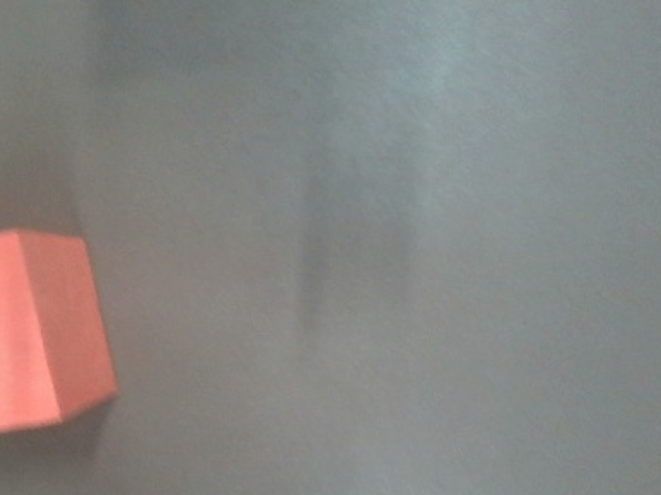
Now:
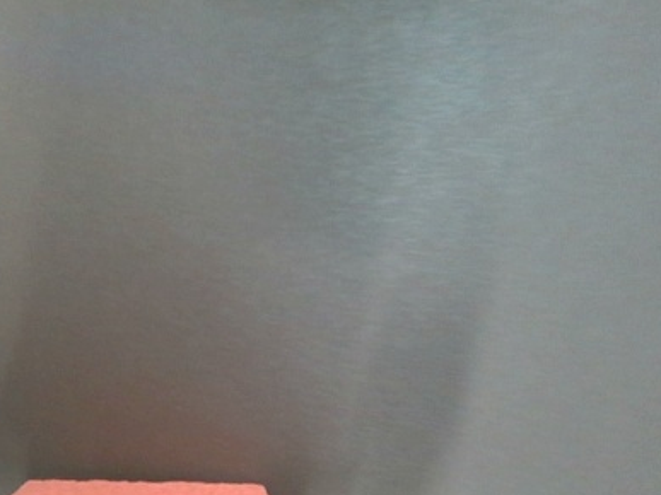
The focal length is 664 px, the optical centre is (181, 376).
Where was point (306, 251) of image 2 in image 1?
[118, 87]
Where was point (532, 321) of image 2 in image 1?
[265, 98]
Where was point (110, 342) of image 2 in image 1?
[13, 174]
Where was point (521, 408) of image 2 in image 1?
[270, 157]
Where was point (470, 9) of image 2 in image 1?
out of view
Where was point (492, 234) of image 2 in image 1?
[230, 47]
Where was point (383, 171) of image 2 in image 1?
[155, 23]
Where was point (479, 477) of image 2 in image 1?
[252, 208]
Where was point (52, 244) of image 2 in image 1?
out of view
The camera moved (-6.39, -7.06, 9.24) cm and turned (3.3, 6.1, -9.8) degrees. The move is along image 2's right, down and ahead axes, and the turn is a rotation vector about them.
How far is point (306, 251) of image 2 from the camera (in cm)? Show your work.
Match in image 1: (118, 87)
Lens distortion: small
Corrected for the turn = (118, 87) rotated by (-3.3, -6.1, 9.8) degrees = (95, 116)
Disparity in x = 95 - 306 = -211 px
Pixels from centre = 95 - 181 = -86 px
Depth = (focal length * move right - pixels from centre * move ahead) / disparity = (664 * (-6.39) - (-86) * 9.24) / (-211) = (-4242.96 - (-794.64)) / (-211) = -3448.32 / (-211) = 16.3 cm
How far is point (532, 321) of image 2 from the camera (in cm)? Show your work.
Match in image 1: (265, 98)
Lens distortion: small
Corrected for the turn = (265, 98) rotated by (-3.3, -6.1, 9.8) degrees = (234, 156)
Disparity in x = 234 - 532 = -298 px
Pixels from centre = 234 - 181 = 53 px
Depth = (focal length * move right - pixels from centre * move ahead) / disparity = (664 * (-6.39) - 53 * 9.24) / (-298) = (-4242.96 - 489.72) / (-298) = -4732.68 / (-298) = 15.9 cm
